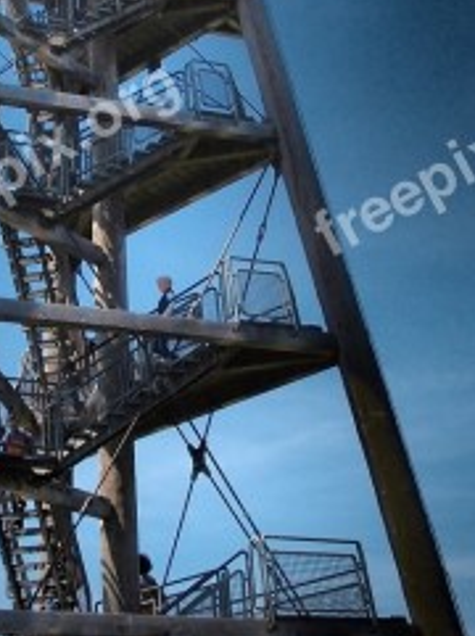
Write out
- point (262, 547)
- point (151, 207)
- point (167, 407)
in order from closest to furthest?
1. point (262, 547)
2. point (167, 407)
3. point (151, 207)

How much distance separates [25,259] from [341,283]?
605cm

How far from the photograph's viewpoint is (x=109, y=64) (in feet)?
70.3

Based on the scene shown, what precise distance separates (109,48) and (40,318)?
7537 millimetres

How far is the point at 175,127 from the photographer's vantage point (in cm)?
1822

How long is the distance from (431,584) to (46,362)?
7519 mm

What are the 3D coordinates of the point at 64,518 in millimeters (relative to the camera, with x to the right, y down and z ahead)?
(-2736, 3156, 17982)

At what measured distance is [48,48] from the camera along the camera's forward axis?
21073mm

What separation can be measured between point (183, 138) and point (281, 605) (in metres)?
7.34

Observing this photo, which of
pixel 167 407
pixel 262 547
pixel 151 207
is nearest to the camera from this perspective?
pixel 262 547

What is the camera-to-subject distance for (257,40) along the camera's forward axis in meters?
19.4

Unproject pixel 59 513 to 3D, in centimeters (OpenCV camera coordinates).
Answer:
(-281, 306, 1790)

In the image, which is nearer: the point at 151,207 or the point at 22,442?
the point at 22,442

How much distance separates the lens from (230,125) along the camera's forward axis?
60.6ft

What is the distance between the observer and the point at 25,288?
20.3m

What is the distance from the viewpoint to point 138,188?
21725mm

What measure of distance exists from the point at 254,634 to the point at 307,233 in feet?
19.7

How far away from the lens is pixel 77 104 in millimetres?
18157

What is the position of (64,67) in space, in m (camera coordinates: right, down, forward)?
(-3.23, -4.70, 20.89)

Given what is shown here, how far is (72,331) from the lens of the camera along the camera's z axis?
62.9 ft

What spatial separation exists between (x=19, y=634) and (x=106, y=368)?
4.62 metres

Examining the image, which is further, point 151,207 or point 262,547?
point 151,207

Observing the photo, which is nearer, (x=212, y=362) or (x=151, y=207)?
(x=212, y=362)
